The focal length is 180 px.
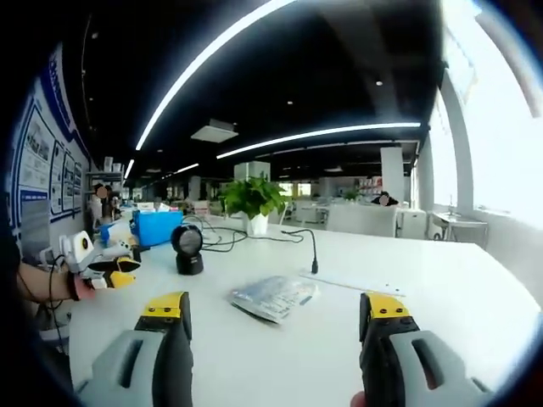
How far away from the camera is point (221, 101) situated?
2.80 meters

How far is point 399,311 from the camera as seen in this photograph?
6.9 cm

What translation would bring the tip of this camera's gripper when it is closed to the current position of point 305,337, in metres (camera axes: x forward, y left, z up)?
(0.097, -0.025, -0.142)

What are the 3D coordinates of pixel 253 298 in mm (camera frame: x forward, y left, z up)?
(321, 57, -175)

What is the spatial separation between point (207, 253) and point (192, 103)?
3.33 metres

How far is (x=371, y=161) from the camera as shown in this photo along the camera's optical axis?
193.55 inches

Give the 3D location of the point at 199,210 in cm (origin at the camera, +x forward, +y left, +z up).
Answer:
(136.4, 67.4, -1.3)

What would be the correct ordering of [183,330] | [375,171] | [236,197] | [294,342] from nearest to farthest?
[183,330], [294,342], [236,197], [375,171]

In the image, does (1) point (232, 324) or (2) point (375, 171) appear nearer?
(1) point (232, 324)

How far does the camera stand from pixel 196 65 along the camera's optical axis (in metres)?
1.48

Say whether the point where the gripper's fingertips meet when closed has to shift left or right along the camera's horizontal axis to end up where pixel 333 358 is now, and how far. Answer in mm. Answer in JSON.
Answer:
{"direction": "right", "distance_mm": 57}

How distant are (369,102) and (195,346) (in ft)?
12.06

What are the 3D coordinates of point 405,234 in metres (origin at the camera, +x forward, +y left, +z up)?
(2.373, -1.962, -0.405)

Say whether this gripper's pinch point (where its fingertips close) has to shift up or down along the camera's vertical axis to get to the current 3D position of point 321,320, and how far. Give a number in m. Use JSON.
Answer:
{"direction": "down", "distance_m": 0.140}

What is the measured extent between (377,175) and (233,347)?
5.75m

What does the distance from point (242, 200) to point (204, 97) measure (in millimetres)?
2891

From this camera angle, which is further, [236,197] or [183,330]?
[236,197]

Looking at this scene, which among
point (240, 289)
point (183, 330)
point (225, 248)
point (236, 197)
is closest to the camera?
point (183, 330)

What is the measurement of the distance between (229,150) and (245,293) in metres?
5.24

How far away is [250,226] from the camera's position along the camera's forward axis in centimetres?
93.8

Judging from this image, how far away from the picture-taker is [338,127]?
3660mm

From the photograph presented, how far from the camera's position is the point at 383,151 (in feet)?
14.15

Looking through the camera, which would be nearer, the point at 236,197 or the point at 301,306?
the point at 301,306

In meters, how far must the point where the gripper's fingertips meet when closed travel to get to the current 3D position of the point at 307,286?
0.27

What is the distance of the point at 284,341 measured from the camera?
0.712 ft

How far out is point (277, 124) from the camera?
383.4cm

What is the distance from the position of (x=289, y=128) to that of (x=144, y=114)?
342.3 cm
